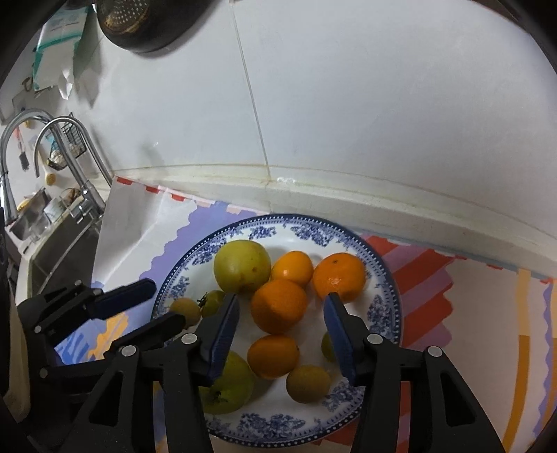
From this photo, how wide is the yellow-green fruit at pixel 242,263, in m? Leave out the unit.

0.047

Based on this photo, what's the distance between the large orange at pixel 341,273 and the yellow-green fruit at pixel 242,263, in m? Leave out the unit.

0.073

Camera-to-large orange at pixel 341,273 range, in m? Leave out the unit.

0.150

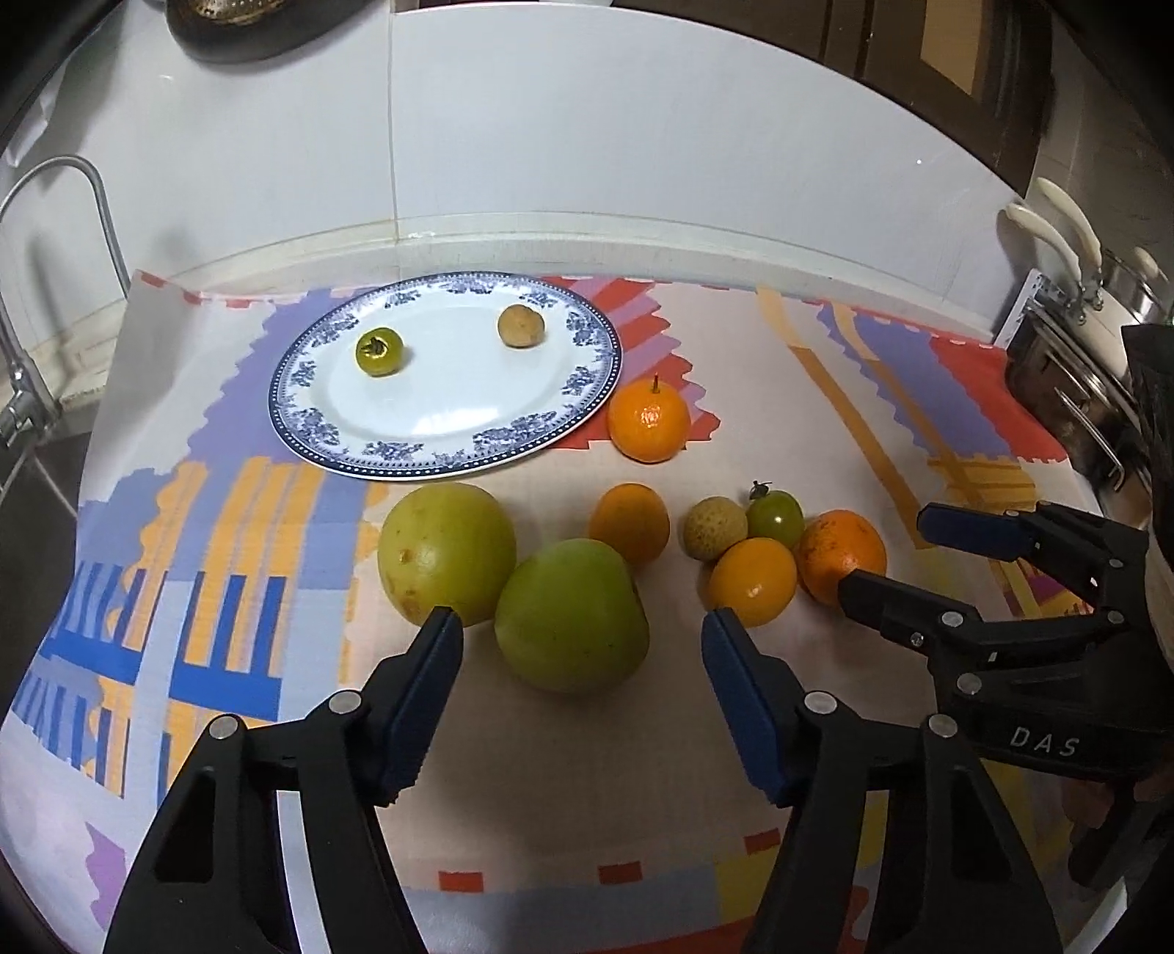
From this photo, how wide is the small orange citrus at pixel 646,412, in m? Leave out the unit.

0.039

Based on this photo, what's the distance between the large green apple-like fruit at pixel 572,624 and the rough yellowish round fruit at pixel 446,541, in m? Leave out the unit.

0.045

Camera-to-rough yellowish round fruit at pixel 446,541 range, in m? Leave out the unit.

0.131

